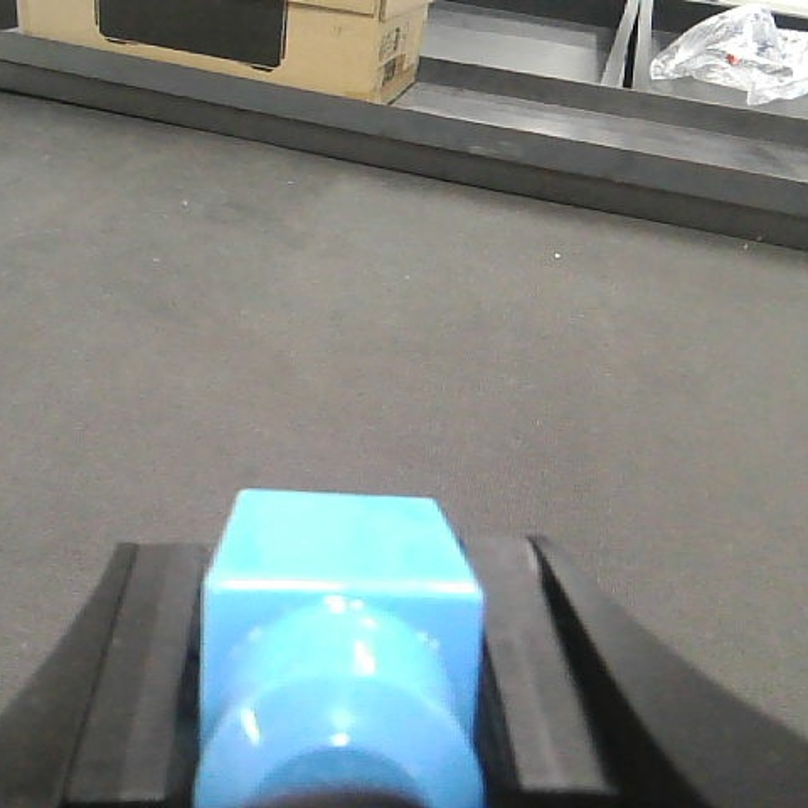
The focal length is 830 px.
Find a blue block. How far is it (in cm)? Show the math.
Pixel: (340, 621)
Edge pixels: (202, 649), (480, 649)
Size in pixels = 480 - 202 = 278 px
Real size ~ 3.1 cm
Distance = focal length * real size / size in pixels = 830 * 3.1 / 278 = 9.3 cm
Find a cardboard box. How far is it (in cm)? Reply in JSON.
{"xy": [352, 49], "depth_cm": 98.2}
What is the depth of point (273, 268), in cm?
84.0
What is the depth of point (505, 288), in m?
0.840
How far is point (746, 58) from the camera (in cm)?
143.8
